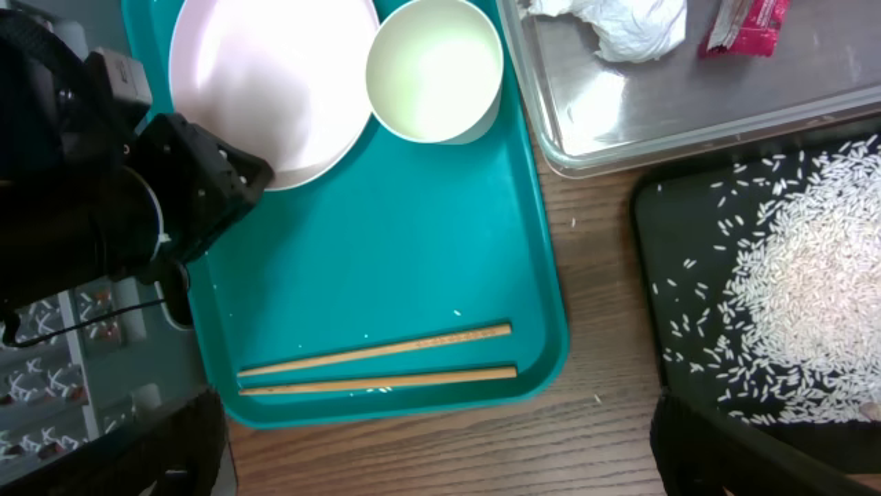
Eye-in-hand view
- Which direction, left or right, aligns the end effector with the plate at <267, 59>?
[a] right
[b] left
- b
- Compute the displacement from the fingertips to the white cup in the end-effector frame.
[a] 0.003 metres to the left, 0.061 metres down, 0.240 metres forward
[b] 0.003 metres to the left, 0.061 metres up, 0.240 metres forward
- b
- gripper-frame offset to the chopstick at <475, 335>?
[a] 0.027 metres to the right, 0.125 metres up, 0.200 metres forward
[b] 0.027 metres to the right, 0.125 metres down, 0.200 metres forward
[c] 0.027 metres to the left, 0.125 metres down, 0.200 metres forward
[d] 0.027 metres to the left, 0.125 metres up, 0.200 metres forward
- b
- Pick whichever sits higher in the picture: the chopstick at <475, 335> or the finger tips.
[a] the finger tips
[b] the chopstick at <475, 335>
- b
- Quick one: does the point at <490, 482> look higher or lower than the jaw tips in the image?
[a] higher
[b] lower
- b
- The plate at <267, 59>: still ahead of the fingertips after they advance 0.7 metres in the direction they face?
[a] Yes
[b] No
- b
